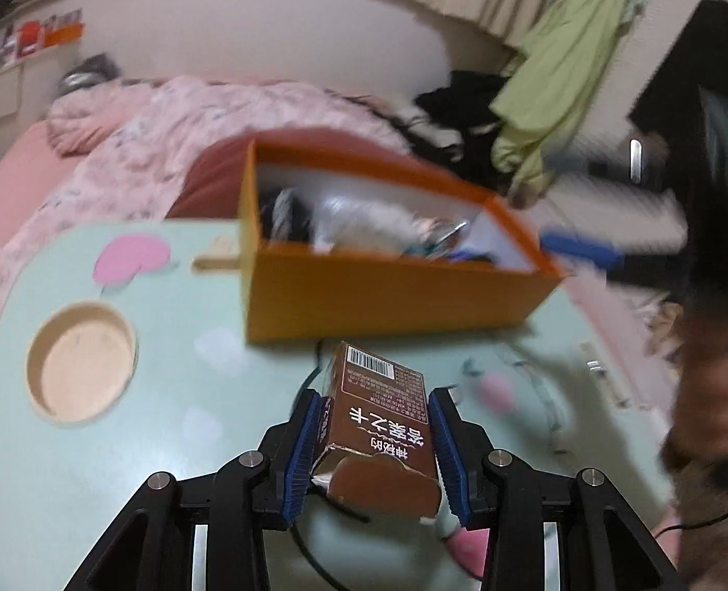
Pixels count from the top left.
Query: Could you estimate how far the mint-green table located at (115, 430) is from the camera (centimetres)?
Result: 10.9 centimetres.
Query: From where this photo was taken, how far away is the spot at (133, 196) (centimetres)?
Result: 39.9 centimetres.
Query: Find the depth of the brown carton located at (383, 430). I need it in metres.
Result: 0.090 metres.
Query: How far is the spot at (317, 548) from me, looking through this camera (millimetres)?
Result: 105 millimetres.
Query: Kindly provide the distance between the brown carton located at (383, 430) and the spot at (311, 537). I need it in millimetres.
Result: 73 millimetres.
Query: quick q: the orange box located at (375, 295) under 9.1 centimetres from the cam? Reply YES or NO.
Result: NO.
